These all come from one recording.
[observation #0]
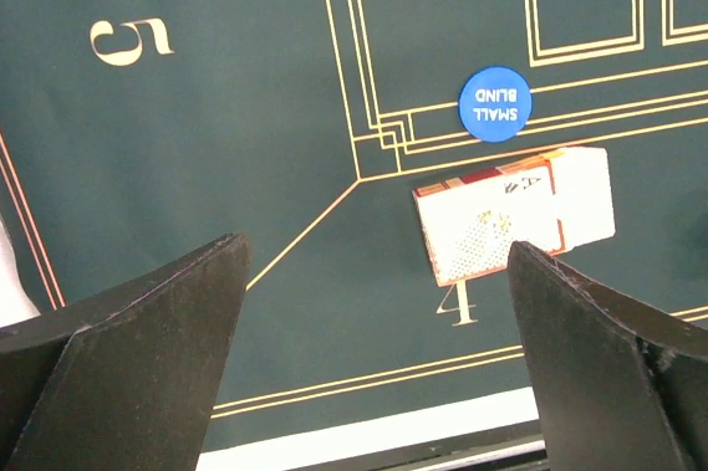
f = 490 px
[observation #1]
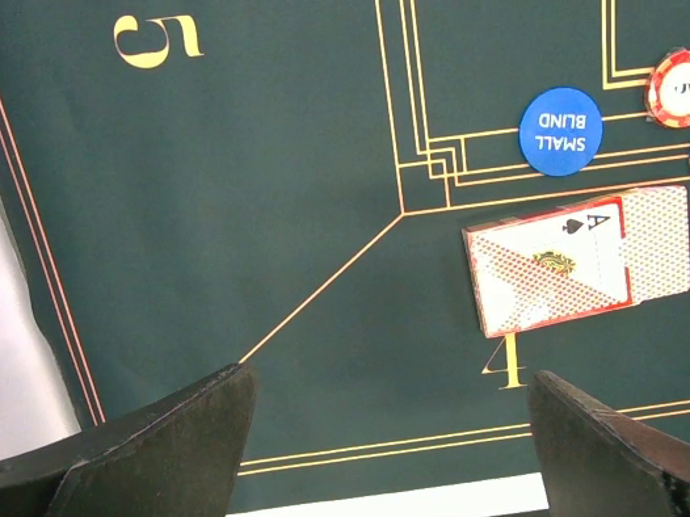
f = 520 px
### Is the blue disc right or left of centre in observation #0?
right

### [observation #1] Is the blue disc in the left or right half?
right

